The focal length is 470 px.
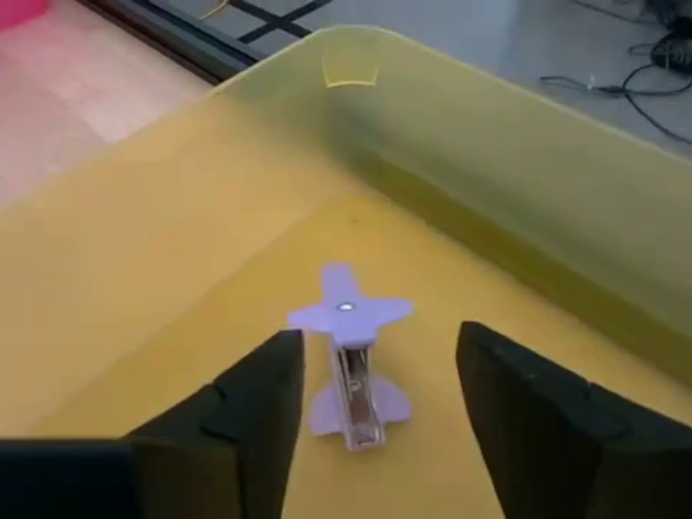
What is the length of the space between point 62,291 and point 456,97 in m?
0.14

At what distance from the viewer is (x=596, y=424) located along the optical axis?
0.201 feet

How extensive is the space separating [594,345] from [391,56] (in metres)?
0.12

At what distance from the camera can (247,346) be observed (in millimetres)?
163

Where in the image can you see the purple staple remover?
(348, 358)

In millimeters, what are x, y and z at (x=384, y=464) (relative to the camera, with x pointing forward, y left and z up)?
(139, -11, -61)

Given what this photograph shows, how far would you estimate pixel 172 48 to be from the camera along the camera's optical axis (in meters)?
0.28

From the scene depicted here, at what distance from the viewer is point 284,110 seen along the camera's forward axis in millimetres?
167

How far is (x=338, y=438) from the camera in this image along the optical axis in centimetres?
14.4

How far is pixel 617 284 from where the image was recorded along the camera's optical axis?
147 mm

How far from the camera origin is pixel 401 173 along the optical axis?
19.0cm

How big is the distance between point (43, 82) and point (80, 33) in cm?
5.6

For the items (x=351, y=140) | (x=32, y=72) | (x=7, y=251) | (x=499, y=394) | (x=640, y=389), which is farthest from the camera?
(x=32, y=72)

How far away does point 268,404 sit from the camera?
0.07m

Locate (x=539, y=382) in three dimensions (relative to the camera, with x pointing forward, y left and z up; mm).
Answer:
(74, -30, -19)

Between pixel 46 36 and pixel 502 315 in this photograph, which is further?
pixel 46 36

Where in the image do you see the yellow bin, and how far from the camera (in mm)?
[564,188], 141 mm

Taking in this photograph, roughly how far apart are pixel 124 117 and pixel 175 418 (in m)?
0.23

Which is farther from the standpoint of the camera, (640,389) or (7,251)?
(640,389)
